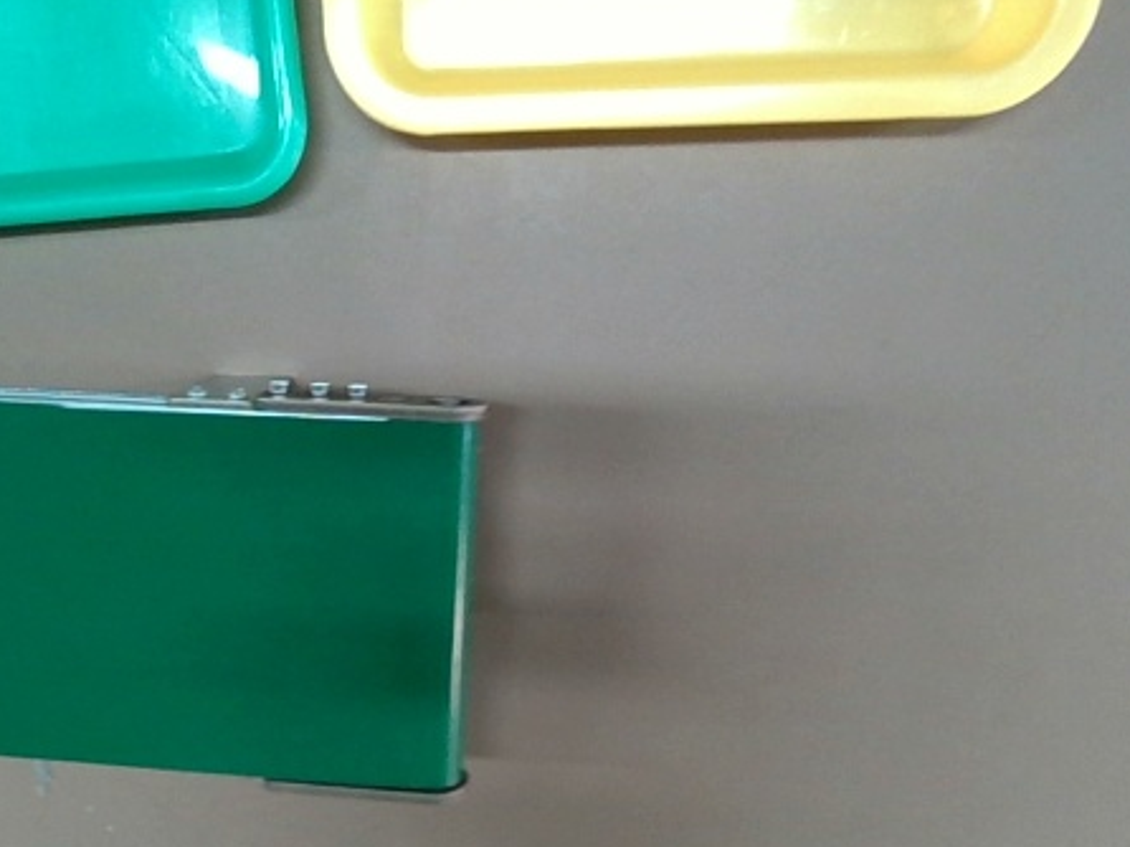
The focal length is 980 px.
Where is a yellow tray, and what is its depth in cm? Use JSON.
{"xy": [715, 31], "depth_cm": 36.1}
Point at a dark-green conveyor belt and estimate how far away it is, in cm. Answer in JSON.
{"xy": [133, 589], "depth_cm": 37.6}
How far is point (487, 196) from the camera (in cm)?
38.7
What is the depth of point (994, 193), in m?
0.37
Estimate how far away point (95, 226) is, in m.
0.41
